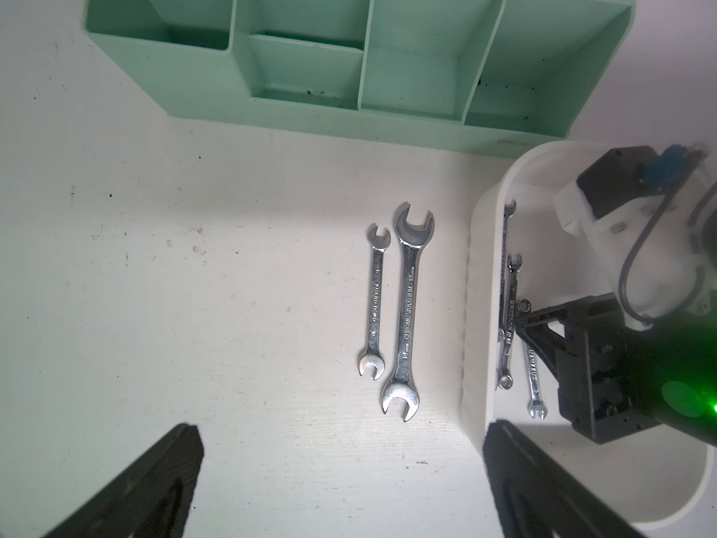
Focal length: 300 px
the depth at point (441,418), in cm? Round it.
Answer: About 27 centimeters
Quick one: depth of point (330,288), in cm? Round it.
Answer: About 26 centimeters
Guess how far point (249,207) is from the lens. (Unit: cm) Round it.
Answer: About 26 centimeters
